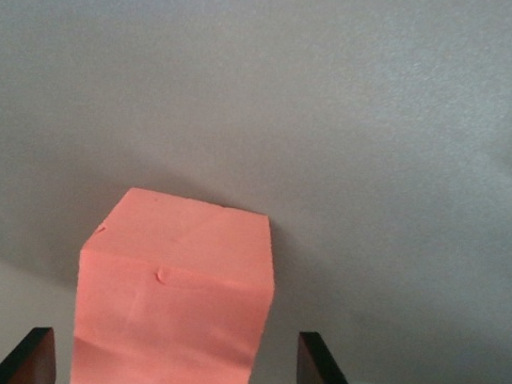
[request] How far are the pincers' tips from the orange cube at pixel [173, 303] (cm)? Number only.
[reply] 5.0
